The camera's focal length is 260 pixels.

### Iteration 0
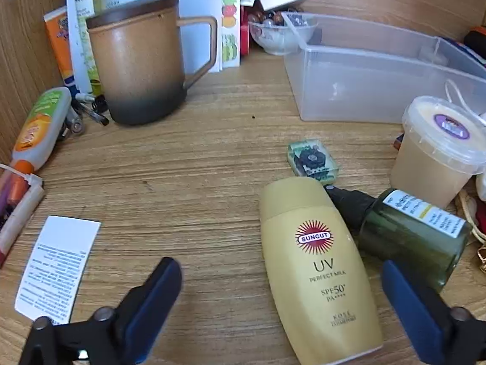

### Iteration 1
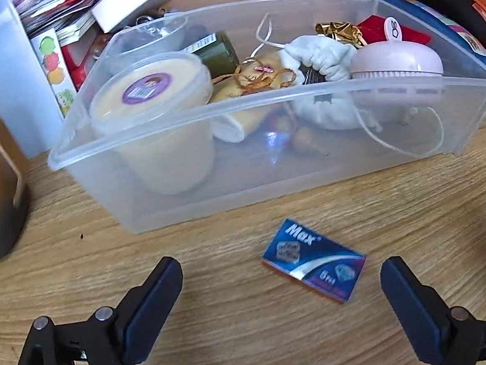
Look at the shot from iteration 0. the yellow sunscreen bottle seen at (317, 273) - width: 4.3 cm.
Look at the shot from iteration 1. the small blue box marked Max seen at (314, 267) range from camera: 12.0 cm.
